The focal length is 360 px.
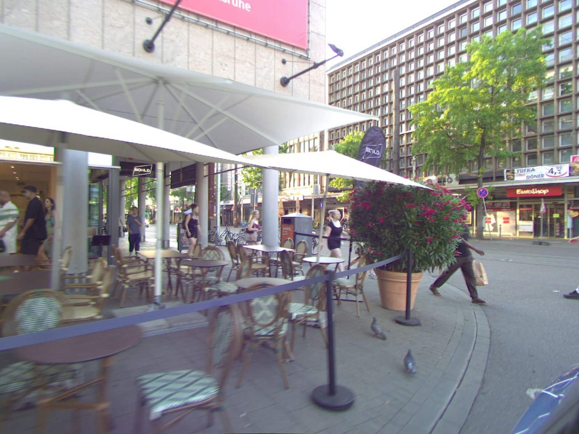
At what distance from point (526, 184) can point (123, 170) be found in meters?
24.8

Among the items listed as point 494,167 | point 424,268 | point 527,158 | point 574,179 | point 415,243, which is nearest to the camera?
point 415,243

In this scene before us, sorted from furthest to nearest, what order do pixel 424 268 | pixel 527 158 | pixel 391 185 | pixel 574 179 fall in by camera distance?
pixel 391 185, pixel 527 158, pixel 574 179, pixel 424 268

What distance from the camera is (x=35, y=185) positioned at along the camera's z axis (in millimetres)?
6623

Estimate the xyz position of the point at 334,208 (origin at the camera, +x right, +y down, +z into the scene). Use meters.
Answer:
(1.05, -0.20, 8.47)

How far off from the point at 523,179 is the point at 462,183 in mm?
3783

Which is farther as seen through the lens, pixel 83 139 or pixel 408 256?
pixel 83 139

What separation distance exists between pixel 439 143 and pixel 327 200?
20556 millimetres

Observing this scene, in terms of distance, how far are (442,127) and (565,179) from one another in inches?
297

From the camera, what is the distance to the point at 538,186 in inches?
957

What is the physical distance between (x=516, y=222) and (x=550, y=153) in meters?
4.93

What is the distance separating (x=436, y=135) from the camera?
73.6 feet

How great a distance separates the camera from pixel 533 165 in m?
24.0

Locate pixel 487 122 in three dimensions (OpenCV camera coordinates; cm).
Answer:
(1246, -573, 2348)

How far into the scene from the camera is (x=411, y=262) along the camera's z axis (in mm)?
5177

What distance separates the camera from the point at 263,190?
886 cm

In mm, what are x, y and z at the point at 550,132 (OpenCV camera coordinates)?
(17053, -5349, 24701)

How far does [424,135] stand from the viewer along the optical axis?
2466 centimetres

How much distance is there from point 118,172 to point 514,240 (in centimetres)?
2134

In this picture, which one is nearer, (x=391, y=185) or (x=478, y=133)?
(x=478, y=133)

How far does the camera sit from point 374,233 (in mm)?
5552

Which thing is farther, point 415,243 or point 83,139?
point 83,139

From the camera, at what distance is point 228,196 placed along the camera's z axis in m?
62.0
